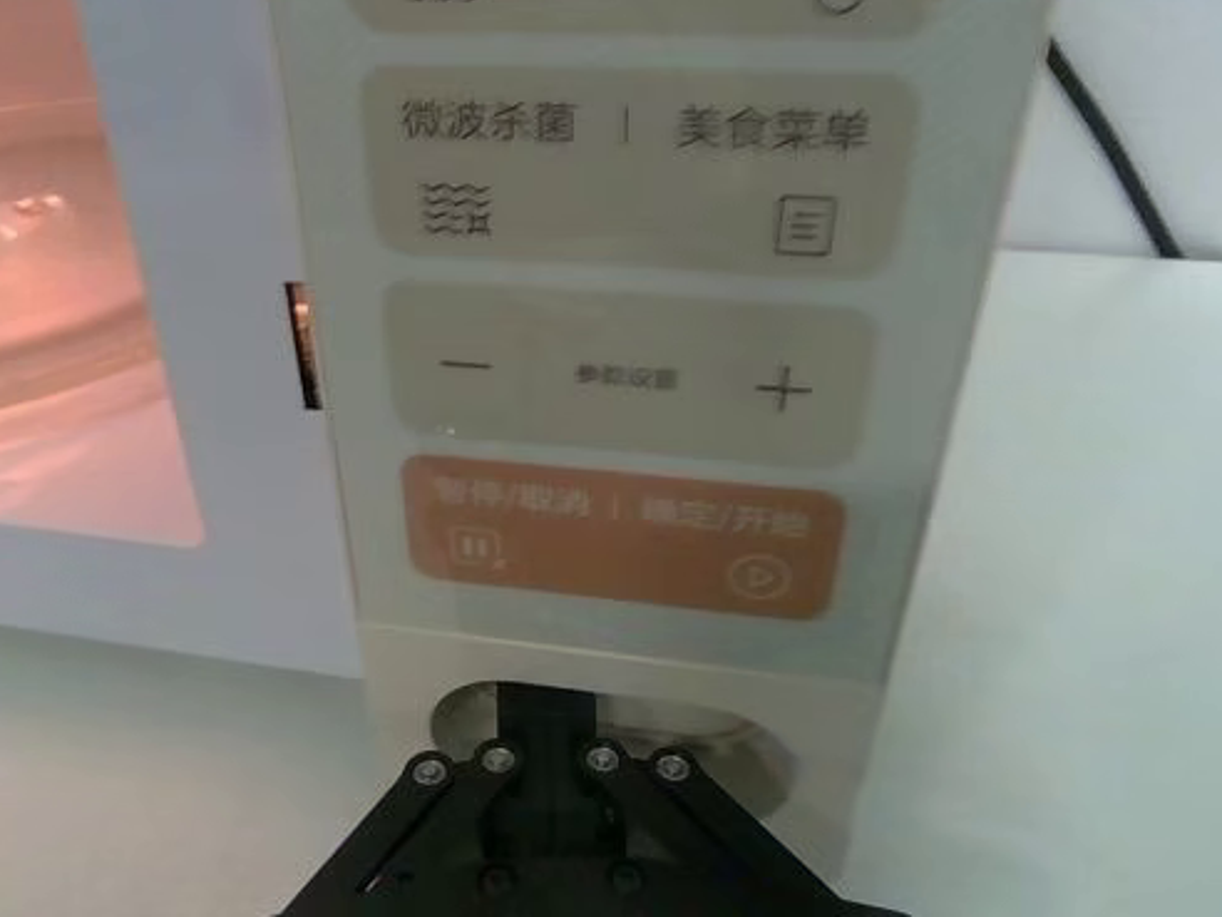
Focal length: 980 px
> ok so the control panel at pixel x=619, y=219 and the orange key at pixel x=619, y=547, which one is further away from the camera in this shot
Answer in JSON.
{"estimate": "orange key"}
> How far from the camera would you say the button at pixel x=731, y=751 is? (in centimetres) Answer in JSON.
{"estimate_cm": 16.2}
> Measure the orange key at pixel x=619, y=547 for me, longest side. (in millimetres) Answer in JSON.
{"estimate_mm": 59}
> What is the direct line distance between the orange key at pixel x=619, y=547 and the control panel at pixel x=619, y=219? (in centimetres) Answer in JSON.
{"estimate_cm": 4.9}
